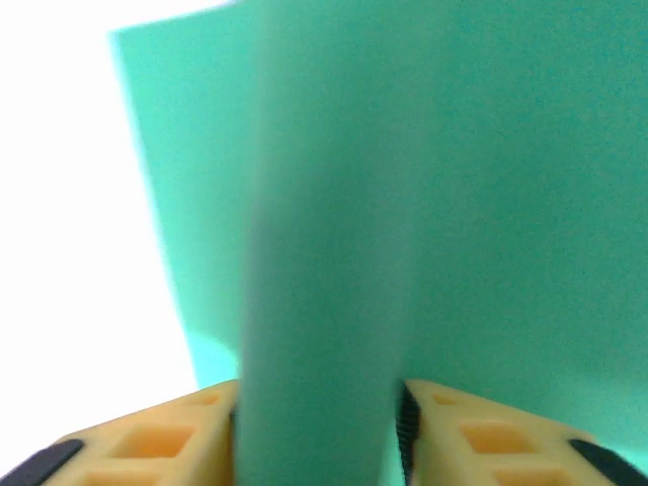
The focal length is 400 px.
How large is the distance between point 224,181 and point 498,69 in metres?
0.062

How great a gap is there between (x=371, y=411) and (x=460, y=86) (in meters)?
0.065

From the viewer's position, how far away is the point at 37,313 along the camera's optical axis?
12.5 cm

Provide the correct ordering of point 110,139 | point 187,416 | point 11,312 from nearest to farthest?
1. point 187,416
2. point 110,139
3. point 11,312

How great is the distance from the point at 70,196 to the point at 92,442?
0.071m

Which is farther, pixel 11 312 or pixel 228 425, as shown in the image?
pixel 11 312

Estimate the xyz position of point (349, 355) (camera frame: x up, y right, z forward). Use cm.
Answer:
(-2.0, 0.5, 7.4)

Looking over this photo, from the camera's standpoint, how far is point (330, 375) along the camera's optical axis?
7.3cm

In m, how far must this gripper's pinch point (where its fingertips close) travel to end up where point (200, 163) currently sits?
0.063

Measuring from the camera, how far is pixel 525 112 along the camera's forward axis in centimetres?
7.4

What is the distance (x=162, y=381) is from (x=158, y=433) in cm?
5.2

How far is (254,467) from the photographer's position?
75 millimetres

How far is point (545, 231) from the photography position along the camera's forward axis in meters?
0.080

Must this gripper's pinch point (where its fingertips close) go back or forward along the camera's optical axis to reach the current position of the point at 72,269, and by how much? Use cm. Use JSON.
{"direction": "forward", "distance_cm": 2.2}

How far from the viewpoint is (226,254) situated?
100 mm

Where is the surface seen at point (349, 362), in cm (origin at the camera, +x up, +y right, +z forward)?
(-2.2, 0.5, 7.4)

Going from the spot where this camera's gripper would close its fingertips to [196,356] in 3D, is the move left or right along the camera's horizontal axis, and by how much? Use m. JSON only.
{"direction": "left", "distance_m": 0.037}

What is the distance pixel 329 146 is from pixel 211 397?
5.5 centimetres

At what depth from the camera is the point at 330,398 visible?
74mm

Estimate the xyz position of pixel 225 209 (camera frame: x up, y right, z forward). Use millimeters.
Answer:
(9, -24, 96)

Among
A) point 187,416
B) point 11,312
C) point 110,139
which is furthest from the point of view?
point 11,312

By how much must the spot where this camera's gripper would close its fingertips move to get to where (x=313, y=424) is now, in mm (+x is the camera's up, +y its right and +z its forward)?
(3, -3, -20)

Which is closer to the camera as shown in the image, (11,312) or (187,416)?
(187,416)

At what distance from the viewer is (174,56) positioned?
8.8 cm

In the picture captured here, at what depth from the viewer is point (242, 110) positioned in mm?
88

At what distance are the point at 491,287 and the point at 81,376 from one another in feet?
0.418

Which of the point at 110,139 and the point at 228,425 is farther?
the point at 110,139
